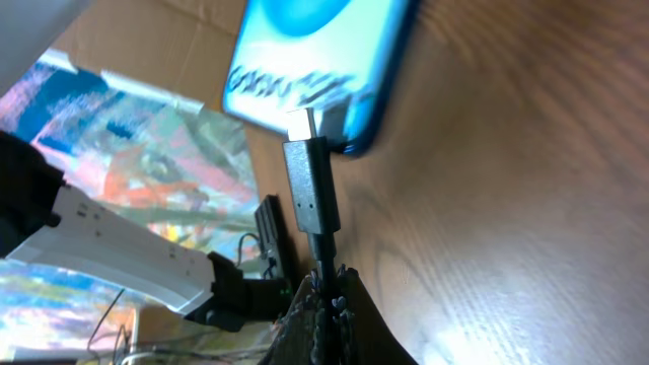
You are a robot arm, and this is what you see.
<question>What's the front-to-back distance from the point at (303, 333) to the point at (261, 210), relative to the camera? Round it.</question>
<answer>Along the optical axis, the point at (261, 210) is offset behind the point at (303, 333) by 0.58 m.</answer>
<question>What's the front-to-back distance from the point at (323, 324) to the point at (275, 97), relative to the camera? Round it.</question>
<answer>Along the optical axis, the point at (275, 97) is offset behind the point at (323, 324) by 0.03 m.</answer>
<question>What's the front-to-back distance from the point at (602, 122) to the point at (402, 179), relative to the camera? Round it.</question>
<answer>Along the optical axis, the point at (402, 179) is offset behind the point at (602, 122) by 0.15 m.</answer>
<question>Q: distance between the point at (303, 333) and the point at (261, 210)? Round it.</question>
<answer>The 3D distance between the point at (303, 333) and the point at (261, 210) comes to 0.59 m.</answer>
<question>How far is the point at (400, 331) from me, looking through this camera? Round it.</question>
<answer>The point at (400, 331) has a depth from the camera of 0.35 m.</answer>
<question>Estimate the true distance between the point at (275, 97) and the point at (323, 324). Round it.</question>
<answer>A straight line from the point at (275, 97) to the point at (323, 324) would be 0.06 m long.</answer>
